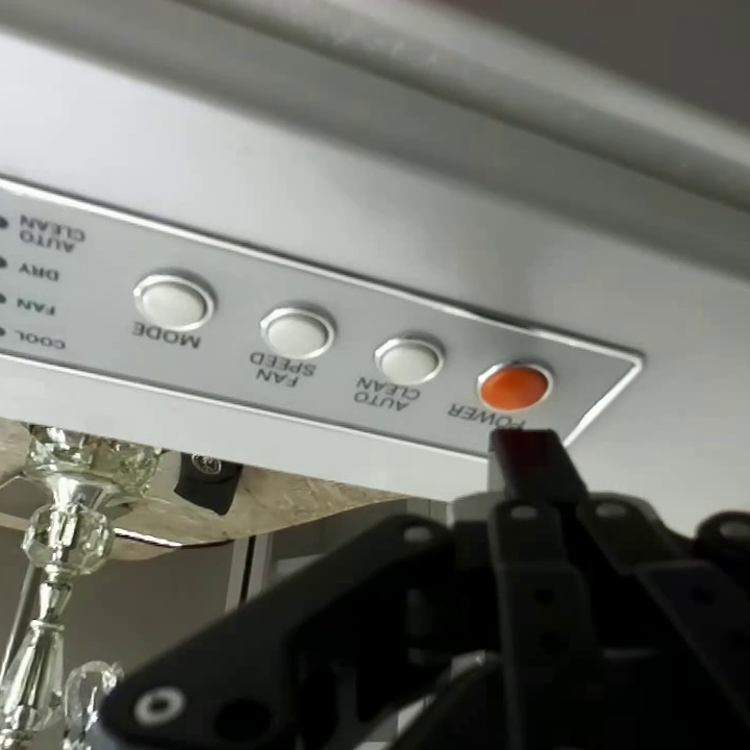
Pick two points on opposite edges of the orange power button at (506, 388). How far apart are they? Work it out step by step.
True size ≈ 1.7 cm
Edges: (477, 388), (552, 388)
Size in pixels = 552 - 477 = 75 px
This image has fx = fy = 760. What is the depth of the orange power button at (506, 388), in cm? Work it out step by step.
Distance = focal length · true size / size in pixels = 760 · 1.7 / 75 = 17.2 cm
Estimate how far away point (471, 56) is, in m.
0.128
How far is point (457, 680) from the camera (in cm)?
9.3
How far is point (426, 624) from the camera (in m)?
0.122
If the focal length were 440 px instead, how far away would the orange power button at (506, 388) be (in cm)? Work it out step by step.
Distance = focal length · true size / size in pixels = 440 · 1.7 / 75 = 10.0 cm
